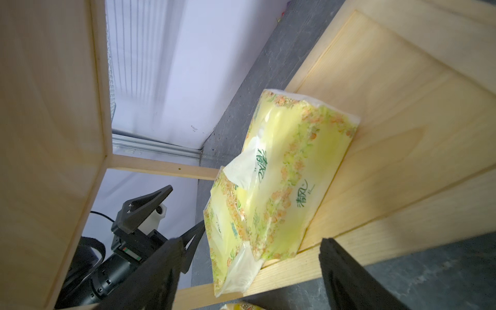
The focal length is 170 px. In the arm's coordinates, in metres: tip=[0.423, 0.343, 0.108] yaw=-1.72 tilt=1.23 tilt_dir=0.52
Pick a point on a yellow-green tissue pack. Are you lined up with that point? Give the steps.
Yellow-green tissue pack: at (278, 178)
Going straight down, the gripper lands at: (342, 243)
Error right in the picture: about -0.015 m
Error up in the picture: about 0.044 m
Picture right, in the arm's axes = (cos(yaw), sin(yaw)) = (cos(-1.72), sin(-1.72)) = (-0.149, -0.989)
Picture up, in the arm's axes = (-sin(yaw), cos(yaw)) = (0.989, -0.149)
Move = error right * picture right + error up * picture up = -0.015 * (-0.149, -0.989) + 0.044 * (0.989, -0.149) = (0.046, 0.008) m
New position = tip + move = (0.423, 0.343) + (0.046, 0.008) = (0.469, 0.351) m
Length of the move = sqrt(0.046^2 + 0.008^2) = 0.047 m
Lined up (within 0.02 m)? 0.047 >= 0.02, so no
